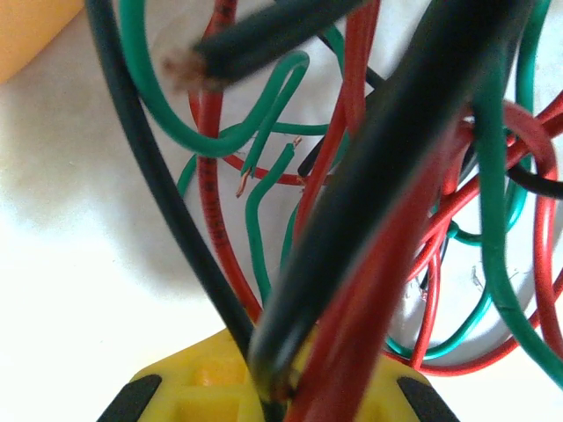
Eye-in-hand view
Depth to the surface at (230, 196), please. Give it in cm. 11.0 centimetres from the camera.
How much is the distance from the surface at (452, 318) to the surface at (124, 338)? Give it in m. Just about 0.103 metres.
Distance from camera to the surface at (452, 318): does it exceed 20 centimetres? no
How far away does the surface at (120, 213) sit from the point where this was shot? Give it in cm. About 10.4 centimetres.
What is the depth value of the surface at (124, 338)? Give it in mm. Close to 97 millimetres.
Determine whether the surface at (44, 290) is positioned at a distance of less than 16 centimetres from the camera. yes
